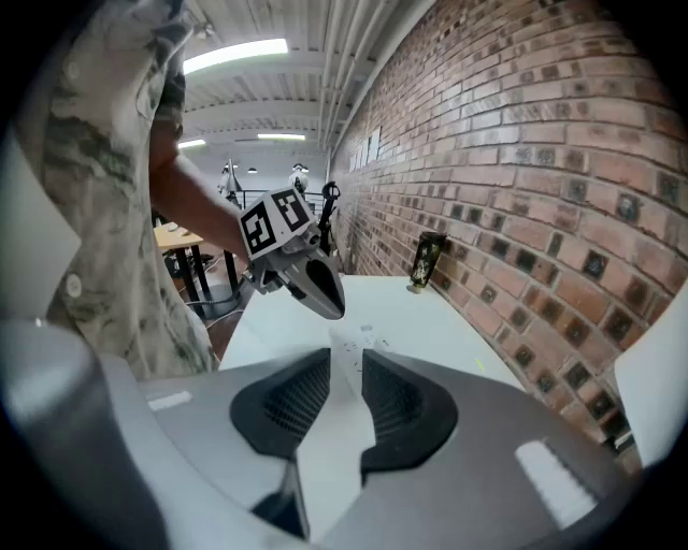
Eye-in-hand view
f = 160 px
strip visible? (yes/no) Yes
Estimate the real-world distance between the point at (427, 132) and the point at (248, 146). 531.2 cm
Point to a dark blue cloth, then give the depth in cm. I can't answer that: there isn't a dark blue cloth in the photo.
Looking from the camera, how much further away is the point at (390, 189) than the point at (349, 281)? 39.7 cm
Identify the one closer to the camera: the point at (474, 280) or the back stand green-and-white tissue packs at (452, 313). The camera can't see the back stand green-and-white tissue packs from here.
